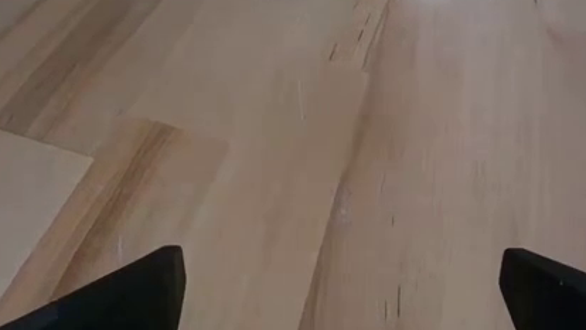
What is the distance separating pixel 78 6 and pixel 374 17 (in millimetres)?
152

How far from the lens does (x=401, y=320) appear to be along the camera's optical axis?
0.16 meters

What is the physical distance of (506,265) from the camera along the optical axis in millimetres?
105

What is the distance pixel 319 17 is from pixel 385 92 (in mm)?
61

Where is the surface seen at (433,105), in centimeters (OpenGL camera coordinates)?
(6.8, 2.9, -22.1)

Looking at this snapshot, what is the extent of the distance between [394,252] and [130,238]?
3.80 inches

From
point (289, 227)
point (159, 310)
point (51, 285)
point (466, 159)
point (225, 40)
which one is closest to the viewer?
point (159, 310)

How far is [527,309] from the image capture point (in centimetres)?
9.4

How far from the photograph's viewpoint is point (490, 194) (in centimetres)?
19.3

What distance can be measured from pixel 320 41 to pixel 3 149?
15.0cm

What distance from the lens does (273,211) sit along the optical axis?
0.18m

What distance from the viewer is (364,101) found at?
217 millimetres

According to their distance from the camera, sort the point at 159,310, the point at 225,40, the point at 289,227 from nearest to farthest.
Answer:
the point at 159,310 < the point at 289,227 < the point at 225,40

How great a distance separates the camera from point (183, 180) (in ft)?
0.59

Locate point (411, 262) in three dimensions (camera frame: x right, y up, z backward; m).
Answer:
(0.045, -0.037, -0.169)

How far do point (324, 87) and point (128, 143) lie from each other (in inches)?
3.63

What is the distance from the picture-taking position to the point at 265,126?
201 millimetres

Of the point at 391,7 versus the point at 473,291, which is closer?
the point at 473,291

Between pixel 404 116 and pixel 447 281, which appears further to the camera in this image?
pixel 404 116

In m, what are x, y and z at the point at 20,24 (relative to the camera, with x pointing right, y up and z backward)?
(-0.127, 0.065, -0.222)

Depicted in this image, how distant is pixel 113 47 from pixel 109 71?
16mm

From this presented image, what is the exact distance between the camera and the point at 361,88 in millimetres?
222

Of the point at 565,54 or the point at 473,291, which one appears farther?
the point at 565,54
